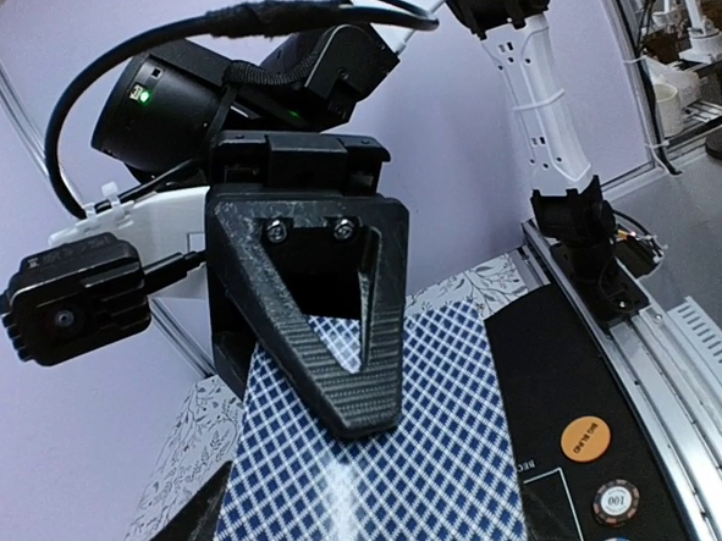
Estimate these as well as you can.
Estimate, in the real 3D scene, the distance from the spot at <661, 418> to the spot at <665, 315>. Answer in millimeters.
Close to 135mm.
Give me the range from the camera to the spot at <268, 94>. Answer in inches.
Roughly 8.0in from the viewpoint.
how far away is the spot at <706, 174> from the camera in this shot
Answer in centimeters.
I'd estimate 51.0cm.
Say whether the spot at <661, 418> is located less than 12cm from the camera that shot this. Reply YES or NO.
NO
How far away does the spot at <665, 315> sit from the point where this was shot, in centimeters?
Somewhere near 38.2cm.
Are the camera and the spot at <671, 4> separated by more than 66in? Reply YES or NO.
NO
